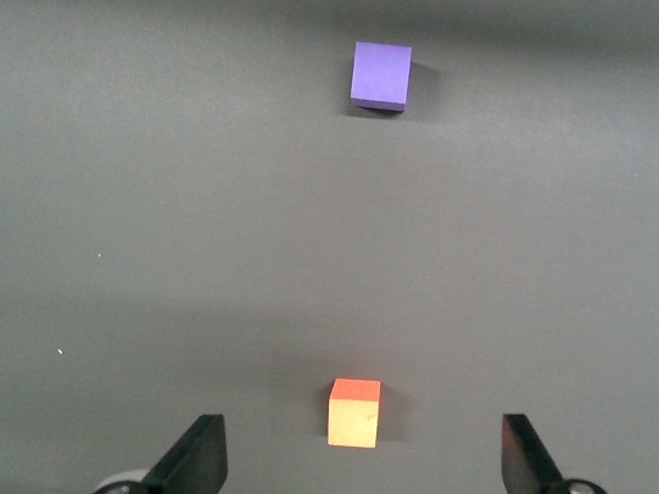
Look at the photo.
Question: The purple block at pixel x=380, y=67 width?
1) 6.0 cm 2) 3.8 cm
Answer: 1

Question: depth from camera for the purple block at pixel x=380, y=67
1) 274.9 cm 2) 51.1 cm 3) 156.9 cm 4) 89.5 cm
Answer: 2

